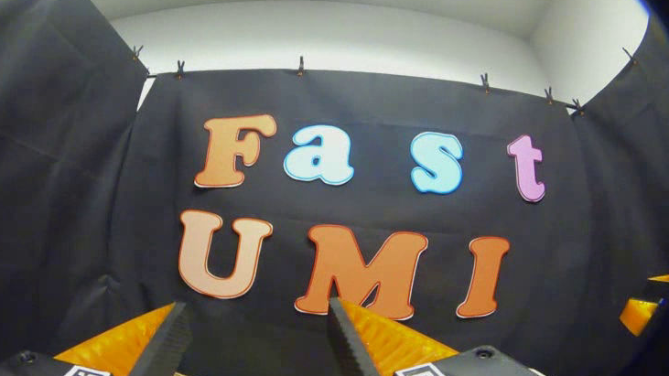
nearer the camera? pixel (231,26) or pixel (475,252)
Pixel (475,252).

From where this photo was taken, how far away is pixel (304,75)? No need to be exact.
120 centimetres.

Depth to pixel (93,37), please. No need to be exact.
82 centimetres.

